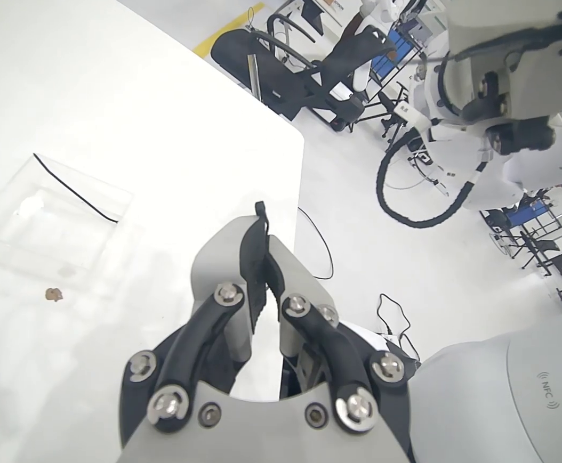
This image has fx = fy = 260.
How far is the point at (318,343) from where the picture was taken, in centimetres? about 7.7 centimetres
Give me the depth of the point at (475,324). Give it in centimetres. about 224.8 centimetres
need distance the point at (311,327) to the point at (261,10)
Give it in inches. about 182.9 inches
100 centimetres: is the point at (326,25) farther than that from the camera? yep
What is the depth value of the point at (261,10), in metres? about 3.489 metres
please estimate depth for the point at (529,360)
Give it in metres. about 0.290 metres
